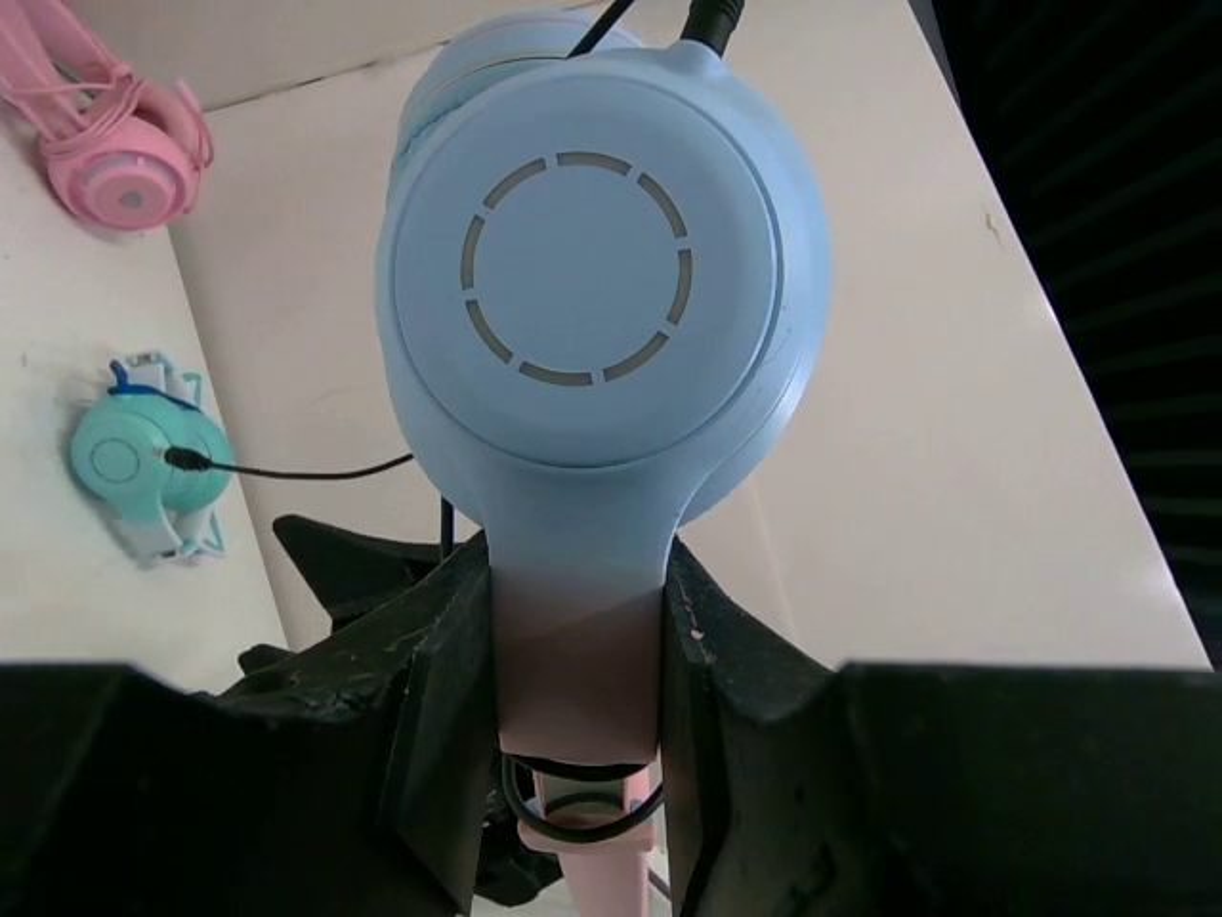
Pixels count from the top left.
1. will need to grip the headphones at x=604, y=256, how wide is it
~0.062 metres.
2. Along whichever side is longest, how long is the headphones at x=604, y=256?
~0.115 metres.
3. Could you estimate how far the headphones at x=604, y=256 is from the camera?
~0.107 metres.
